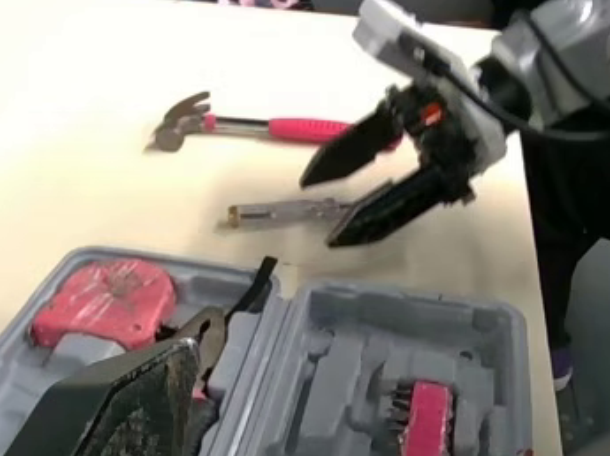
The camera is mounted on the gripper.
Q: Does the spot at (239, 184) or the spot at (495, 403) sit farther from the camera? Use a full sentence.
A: Looking at the spot at (239, 184) and the spot at (495, 403), the one further back is the spot at (239, 184).
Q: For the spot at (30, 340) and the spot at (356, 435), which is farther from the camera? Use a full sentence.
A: Out of the spot at (30, 340) and the spot at (356, 435), the one further from the camera is the spot at (30, 340).
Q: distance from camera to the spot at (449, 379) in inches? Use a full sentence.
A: Measured from the camera, the spot at (449, 379) is 11.8in away.
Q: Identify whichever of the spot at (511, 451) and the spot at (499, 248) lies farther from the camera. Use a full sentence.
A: Of the spot at (511, 451) and the spot at (499, 248), the one farther from the camera is the spot at (499, 248).
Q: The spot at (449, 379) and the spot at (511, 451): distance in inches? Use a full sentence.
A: The estimated distance from the spot at (511, 451) to the spot at (449, 379) is 1.7in.
